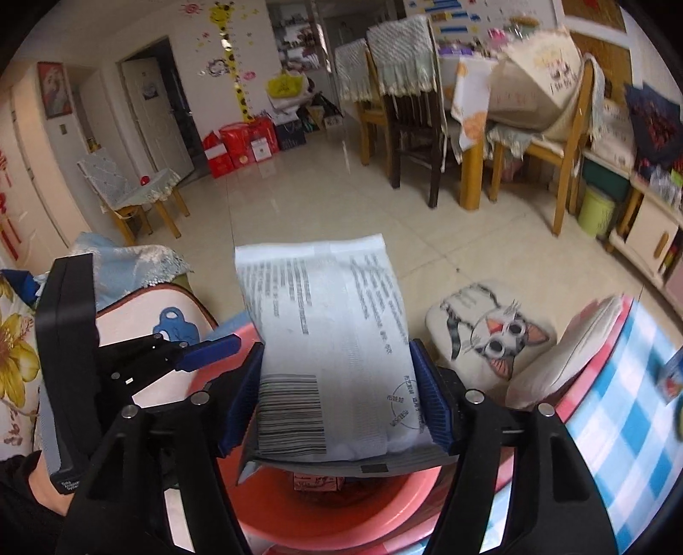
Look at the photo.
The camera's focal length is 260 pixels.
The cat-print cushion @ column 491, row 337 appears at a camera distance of 43cm.
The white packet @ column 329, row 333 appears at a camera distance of 11cm.
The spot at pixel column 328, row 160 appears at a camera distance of 202cm.
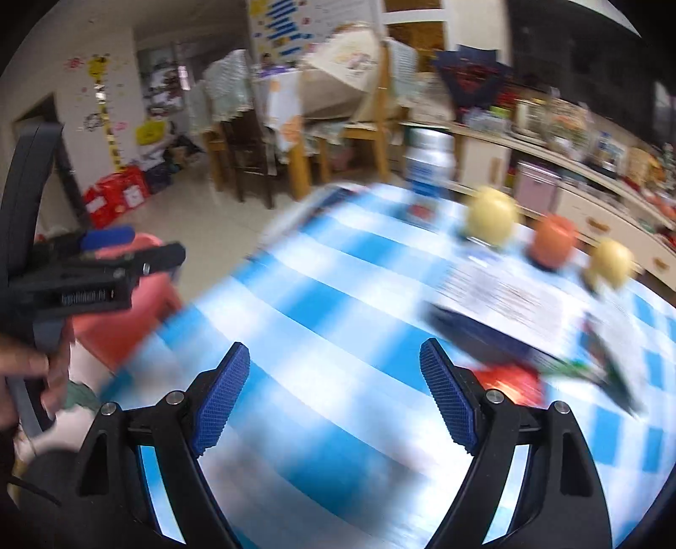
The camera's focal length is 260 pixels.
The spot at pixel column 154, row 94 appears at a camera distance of 239cm.
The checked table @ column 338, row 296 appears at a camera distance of 26cm.
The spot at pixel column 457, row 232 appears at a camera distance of 33cm.
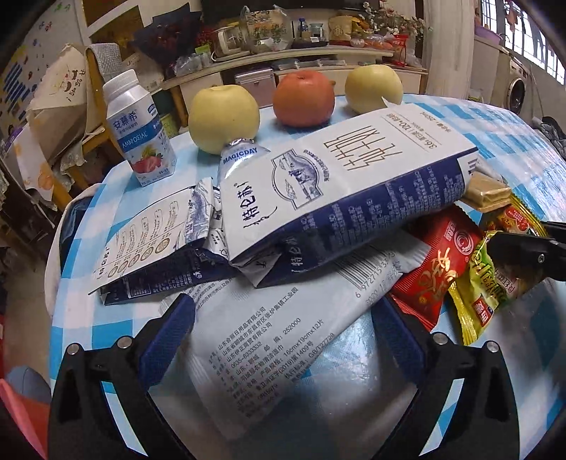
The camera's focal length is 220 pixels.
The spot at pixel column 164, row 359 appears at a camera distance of 7cm.
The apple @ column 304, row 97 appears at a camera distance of 20cm.
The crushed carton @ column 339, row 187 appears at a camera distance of 8cm.
